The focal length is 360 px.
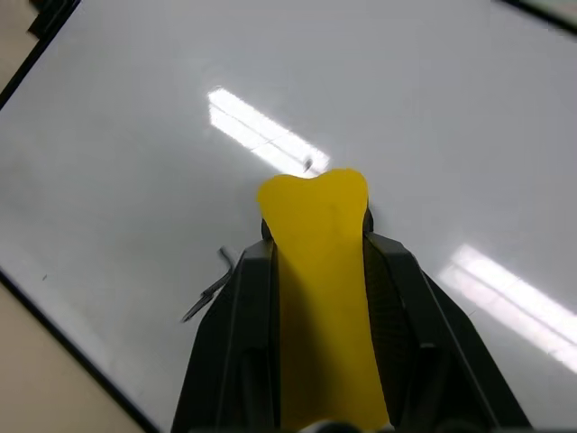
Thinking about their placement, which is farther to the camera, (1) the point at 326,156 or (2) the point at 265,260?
(1) the point at 326,156

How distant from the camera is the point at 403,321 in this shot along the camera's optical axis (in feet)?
0.22

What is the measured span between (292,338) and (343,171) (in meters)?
0.05

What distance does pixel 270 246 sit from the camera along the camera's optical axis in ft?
0.30

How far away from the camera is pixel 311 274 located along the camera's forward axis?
0.307 ft

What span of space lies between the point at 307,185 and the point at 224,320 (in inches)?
1.96

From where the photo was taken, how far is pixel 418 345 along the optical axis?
0.203 feet

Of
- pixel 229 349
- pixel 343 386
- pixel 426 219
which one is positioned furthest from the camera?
pixel 426 219

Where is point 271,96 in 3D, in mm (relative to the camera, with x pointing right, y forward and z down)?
(-5, 150, -50)

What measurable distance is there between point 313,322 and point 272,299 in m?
0.02

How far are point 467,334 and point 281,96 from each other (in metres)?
0.12

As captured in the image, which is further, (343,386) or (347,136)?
(347,136)

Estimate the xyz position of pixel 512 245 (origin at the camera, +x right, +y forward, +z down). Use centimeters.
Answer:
(8.3, 12.8, 1.1)

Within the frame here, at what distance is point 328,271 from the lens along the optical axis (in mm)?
94

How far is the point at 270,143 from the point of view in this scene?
0.484ft

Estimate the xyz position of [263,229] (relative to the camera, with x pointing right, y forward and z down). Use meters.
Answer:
(-0.006, 0.104, 0.004)

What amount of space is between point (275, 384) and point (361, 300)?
0.113ft

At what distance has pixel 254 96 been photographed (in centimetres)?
15.1

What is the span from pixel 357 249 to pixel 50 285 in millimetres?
137

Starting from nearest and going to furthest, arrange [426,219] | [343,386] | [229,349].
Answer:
[229,349] < [343,386] < [426,219]

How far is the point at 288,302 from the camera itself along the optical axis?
91mm

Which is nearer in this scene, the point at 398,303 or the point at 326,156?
the point at 398,303

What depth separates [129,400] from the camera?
0.14 m
